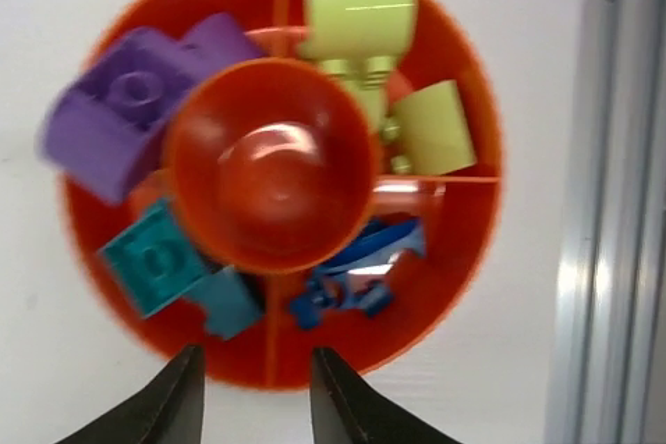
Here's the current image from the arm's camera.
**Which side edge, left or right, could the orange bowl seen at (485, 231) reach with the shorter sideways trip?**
Right

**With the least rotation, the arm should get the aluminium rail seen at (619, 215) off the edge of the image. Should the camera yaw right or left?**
Left

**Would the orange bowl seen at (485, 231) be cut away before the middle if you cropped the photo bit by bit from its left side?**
No

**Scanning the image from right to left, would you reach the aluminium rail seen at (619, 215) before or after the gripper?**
Before

